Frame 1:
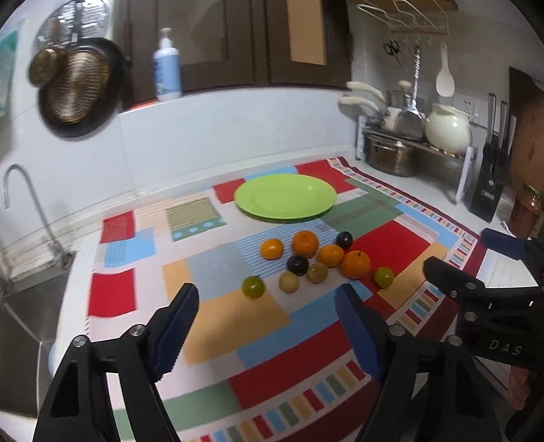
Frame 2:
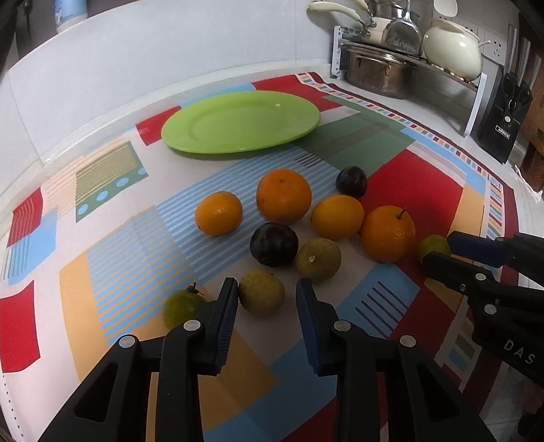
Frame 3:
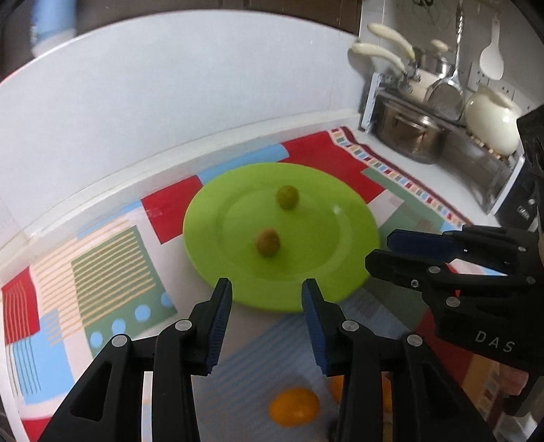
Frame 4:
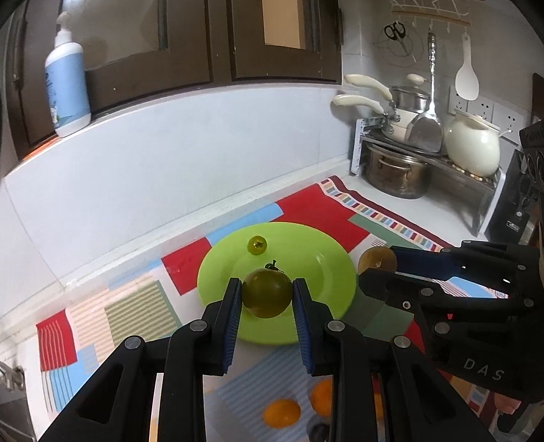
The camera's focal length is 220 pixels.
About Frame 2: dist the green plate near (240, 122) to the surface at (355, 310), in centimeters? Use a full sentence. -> The straight-line distance between the green plate near (240, 122) and the surface at (355, 310) is 27.8 centimeters.
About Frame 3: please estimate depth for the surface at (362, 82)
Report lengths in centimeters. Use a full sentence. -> The camera is separated from the surface at (362, 82) by 43.9 centimeters.
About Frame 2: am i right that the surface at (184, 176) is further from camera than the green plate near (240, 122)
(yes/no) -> No
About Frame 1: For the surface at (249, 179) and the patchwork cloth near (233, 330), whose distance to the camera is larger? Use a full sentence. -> Of the surface at (249, 179) and the patchwork cloth near (233, 330), the more remote from the camera is the surface at (249, 179).
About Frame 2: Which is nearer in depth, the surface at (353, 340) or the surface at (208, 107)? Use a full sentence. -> Of the surface at (353, 340) and the surface at (208, 107), the camera is closer to the surface at (353, 340).
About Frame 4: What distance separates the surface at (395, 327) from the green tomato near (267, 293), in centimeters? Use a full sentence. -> The Euclidean distance from the surface at (395, 327) to the green tomato near (267, 293) measures 22.8 centimeters.
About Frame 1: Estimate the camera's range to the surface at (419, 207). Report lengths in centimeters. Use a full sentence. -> The distance between the lens and the surface at (419, 207) is 45.6 centimeters.
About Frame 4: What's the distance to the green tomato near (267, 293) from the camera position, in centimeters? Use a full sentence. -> The scene depth at the green tomato near (267, 293) is 10.9 centimeters.
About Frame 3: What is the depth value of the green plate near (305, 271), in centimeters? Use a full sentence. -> The green plate near (305, 271) has a depth from the camera of 21.5 centimeters.
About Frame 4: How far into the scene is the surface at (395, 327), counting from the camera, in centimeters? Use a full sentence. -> Relative to the camera, the surface at (395, 327) sits at a depth of 23.1 centimeters.
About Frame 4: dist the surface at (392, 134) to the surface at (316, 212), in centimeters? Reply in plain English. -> Straight-line distance, the surface at (392, 134) to the surface at (316, 212): 28.8 centimeters.
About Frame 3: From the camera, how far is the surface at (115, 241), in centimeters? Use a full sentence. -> The surface at (115, 241) has a depth from the camera of 22.3 centimeters.
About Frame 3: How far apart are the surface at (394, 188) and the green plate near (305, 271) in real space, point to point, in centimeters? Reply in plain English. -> Straight-line distance, the surface at (394, 188) to the green plate near (305, 271): 24.6 centimeters.
